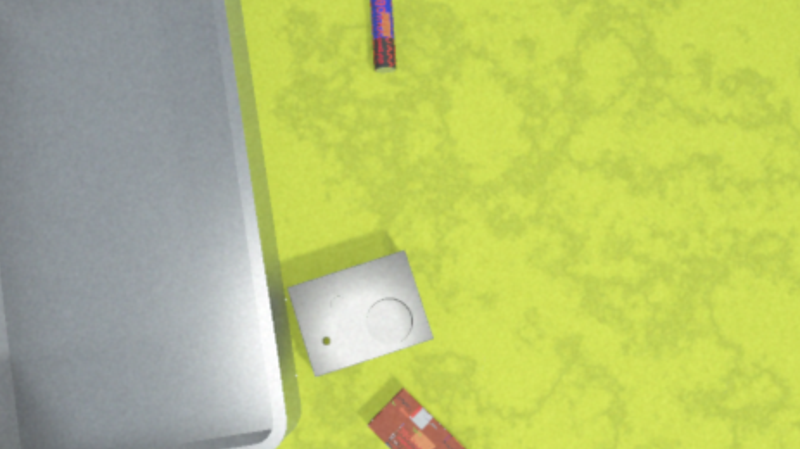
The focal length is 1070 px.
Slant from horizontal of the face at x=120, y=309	0 deg
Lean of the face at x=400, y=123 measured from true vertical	90 deg
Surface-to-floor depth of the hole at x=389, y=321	2.6 centimeters
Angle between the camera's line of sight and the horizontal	83 deg
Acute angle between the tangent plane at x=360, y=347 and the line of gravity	90 deg
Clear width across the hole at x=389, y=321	3.5 centimeters
